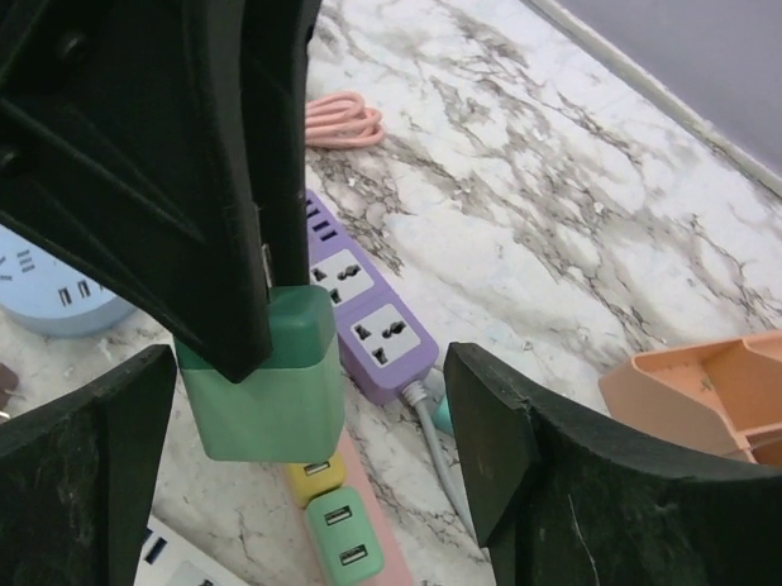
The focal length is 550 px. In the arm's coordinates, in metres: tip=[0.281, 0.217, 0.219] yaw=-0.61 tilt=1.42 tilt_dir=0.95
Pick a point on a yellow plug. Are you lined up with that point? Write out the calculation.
Yellow plug: pixel (315, 479)
Going straight down, the gripper lands at: (311, 353)
Offset right in the image ≈ 0.008 m
Offset up in the image ≈ -0.005 m
Image right, in the arm's axes = (cos(yaw), sin(yaw)) = (cos(-0.61), sin(-0.61)) = (0.820, -0.573)
Image up, in the arm's axes = (-sin(yaw), cos(yaw)) = (0.573, 0.820)
Move = offset right · image right + offset up · image up = 0.008 · (0.820, -0.573) + (-0.005) · (0.573, 0.820) = (0.004, -0.009) m
Goal = tip + move = (0.281, 0.217) + (0.004, -0.009) = (0.285, 0.208) m
Distance to move = √(0.004² + (-0.009)²) = 0.010 m
Lined up (within 0.02 m)? 0.010 < 0.02, so yes
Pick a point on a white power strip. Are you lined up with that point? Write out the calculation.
White power strip: pixel (166, 551)
Going straight down, the gripper lands at: (311, 353)
Offset right in the image ≈ -0.065 m
Offset up in the image ≈ -0.033 m
Image right, in the arm's axes = (cos(yaw), sin(yaw)) = (cos(-0.61), sin(-0.61)) = (0.820, -0.573)
Image up, in the arm's axes = (-sin(yaw), cos(yaw)) = (0.573, 0.820)
Move = offset right · image right + offset up · image up = -0.065 · (0.820, -0.573) + (-0.033) · (0.573, 0.820) = (-0.072, 0.010) m
Goal = tip + move = (0.281, 0.217) + (-0.072, 0.010) = (0.209, 0.227) m
Distance to move = √((-0.072)² + 0.010²) = 0.073 m
Lined up (within 0.02 m)? 0.073 ≥ 0.02, so no
